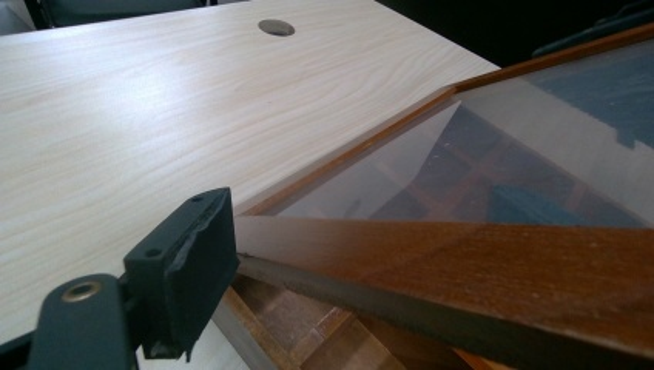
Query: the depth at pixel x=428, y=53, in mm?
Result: 500 millimeters
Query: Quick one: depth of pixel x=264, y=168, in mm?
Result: 276 millimeters
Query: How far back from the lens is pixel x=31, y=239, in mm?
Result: 199 millimeters
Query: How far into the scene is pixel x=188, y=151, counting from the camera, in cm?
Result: 27.0 centimeters
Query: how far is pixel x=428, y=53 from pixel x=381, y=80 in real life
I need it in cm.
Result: 13.9 centimeters
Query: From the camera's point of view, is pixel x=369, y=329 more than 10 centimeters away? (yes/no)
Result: Yes
